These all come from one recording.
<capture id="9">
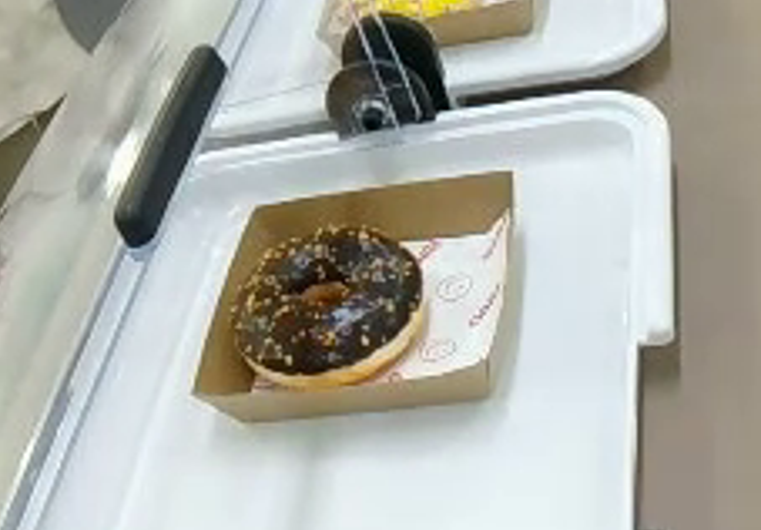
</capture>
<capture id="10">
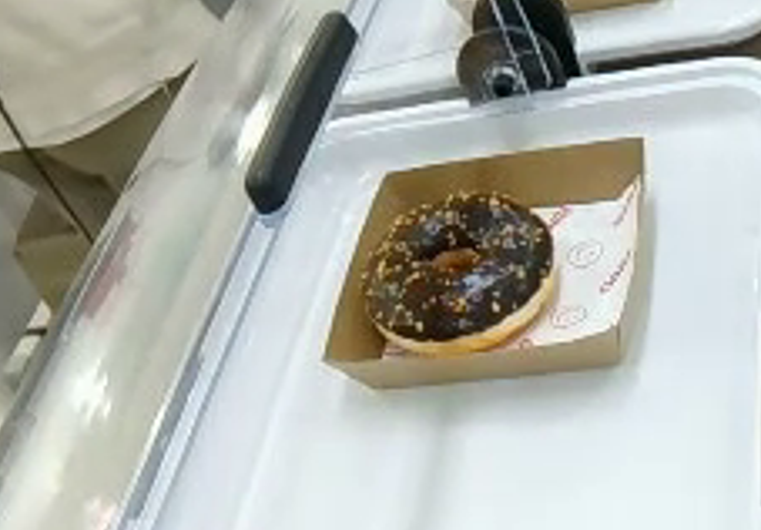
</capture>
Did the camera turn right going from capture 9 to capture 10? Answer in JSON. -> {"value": "no"}
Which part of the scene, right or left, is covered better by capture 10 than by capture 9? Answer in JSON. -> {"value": "left"}
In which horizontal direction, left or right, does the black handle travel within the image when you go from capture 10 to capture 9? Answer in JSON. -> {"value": "left"}
